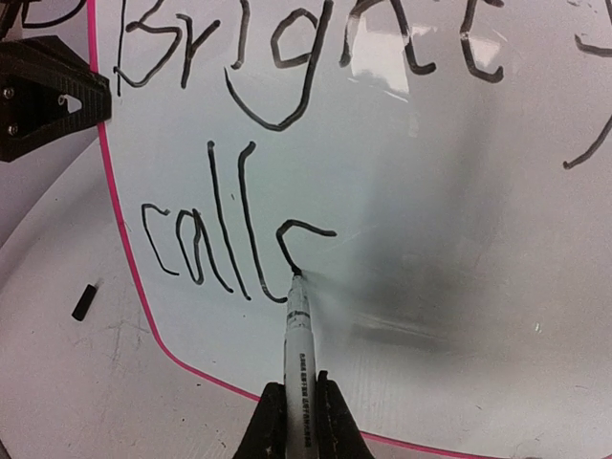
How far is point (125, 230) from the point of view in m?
0.175

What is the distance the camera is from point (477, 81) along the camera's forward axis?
8.2 centimetres

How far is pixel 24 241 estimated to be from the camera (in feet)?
1.307

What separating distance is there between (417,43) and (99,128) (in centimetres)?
15.4

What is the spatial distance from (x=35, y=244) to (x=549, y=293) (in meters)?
0.569

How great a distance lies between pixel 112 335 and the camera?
27.9 cm

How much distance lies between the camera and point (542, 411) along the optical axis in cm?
12.0

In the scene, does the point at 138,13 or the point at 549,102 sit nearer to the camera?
the point at 549,102

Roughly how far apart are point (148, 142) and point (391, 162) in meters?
0.108

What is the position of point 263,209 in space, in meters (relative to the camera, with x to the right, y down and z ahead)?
(-0.014, -0.008, 0.132)

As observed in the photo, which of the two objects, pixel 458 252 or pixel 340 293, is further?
pixel 340 293

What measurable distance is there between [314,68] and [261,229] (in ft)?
0.223

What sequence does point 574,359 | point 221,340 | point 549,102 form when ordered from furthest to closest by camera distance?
1. point 221,340
2. point 574,359
3. point 549,102

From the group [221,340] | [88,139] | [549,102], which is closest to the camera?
[549,102]

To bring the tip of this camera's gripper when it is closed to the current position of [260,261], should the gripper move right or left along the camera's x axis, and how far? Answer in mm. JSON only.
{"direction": "left", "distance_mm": 19}

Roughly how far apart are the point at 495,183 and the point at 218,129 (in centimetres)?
10.2

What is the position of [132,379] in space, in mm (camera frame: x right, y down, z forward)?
(-149, 134, 248)

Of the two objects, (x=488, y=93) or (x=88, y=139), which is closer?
(x=488, y=93)

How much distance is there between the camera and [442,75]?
0.279 feet

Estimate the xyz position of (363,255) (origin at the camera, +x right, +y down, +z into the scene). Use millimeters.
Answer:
(25, 10, 124)

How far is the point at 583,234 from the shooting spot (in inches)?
3.39

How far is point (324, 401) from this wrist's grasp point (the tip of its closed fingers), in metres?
0.020

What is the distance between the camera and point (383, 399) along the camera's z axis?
156 millimetres

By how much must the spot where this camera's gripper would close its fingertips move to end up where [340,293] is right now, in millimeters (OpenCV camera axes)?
(15, -24, 42)

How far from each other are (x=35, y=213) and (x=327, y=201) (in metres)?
0.552

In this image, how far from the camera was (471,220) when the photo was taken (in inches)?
4.00

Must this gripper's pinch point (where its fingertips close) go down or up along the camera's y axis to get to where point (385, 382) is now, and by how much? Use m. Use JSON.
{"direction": "down", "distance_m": 0.027}
